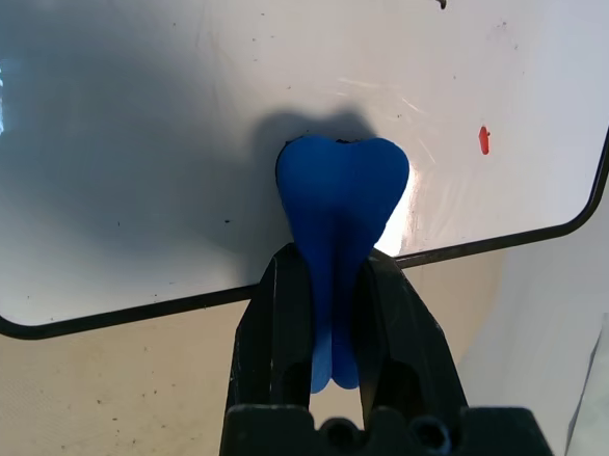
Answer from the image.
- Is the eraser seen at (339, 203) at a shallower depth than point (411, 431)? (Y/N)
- N
